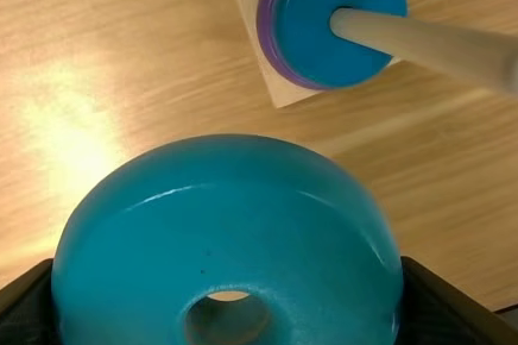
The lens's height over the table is 282 mm.
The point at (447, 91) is 0 mm above the table.
